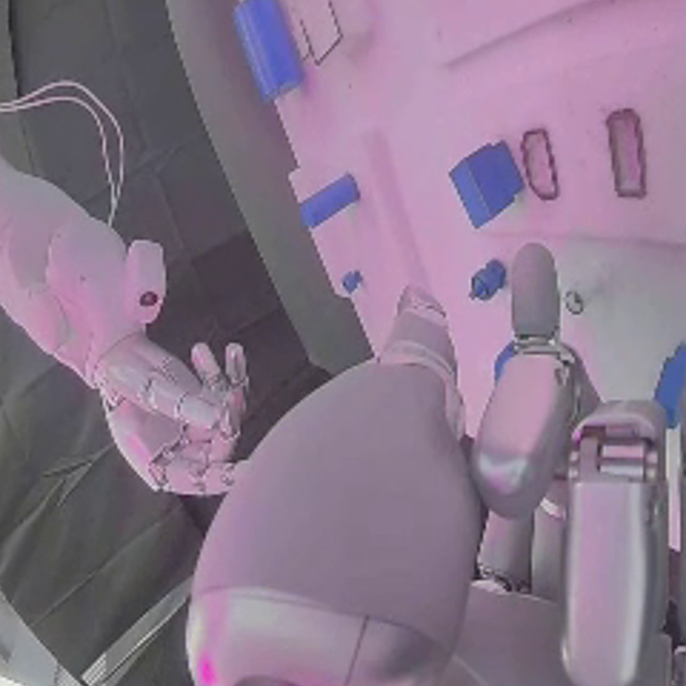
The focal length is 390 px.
closest to lens, the surface at (544, 232) or the surface at (164, 204) = The surface at (544, 232)
the surface at (390, 55) / the surface at (164, 204) distance = 1020mm
the surface at (390, 55) vs the surface at (281, 350) farther = The surface at (281, 350)
the surface at (673, 373) camera depth = 104mm
d_depth(the surface at (413, 4), the surface at (533, 150)) = 21mm
real distance the surface at (281, 350) to the surface at (533, 150) = 1256mm
